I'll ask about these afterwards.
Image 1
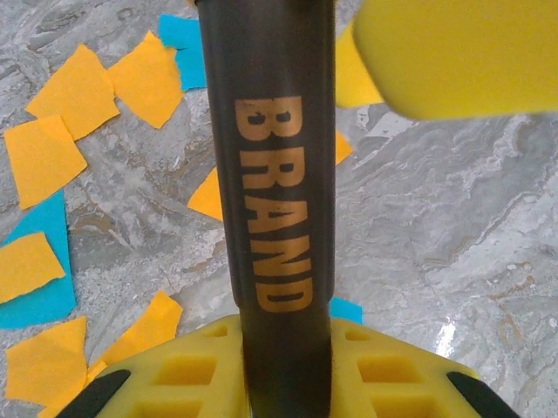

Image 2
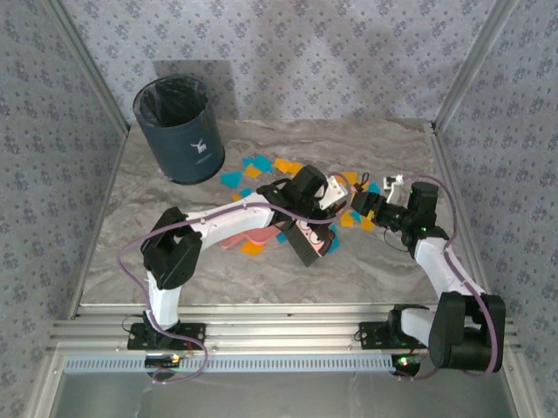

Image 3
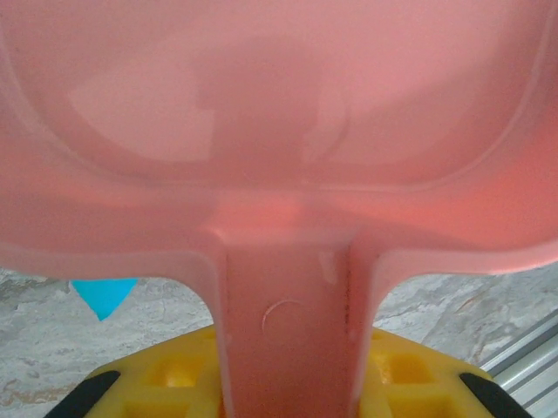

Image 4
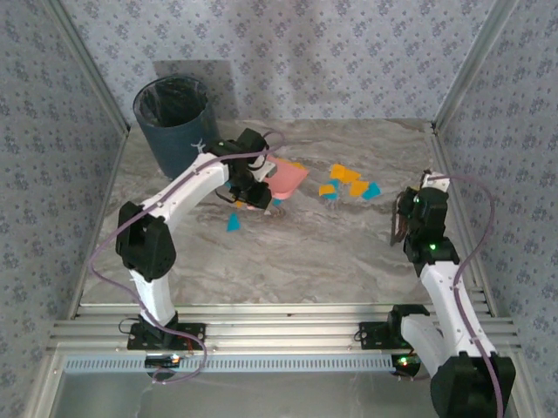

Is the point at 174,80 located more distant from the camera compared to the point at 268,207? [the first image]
yes

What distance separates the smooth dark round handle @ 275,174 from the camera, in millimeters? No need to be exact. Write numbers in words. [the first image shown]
fifty-nine millimetres

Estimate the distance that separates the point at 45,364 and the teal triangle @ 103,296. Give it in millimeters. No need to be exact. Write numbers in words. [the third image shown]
sixty-one millimetres

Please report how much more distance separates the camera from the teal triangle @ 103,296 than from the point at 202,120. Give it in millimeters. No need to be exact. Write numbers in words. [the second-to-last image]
one hundred thirty-seven millimetres

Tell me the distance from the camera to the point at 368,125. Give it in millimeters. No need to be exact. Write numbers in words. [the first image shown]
two hundred fifty-eight millimetres

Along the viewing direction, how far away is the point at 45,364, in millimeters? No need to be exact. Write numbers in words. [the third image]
two hundred twenty-two millimetres

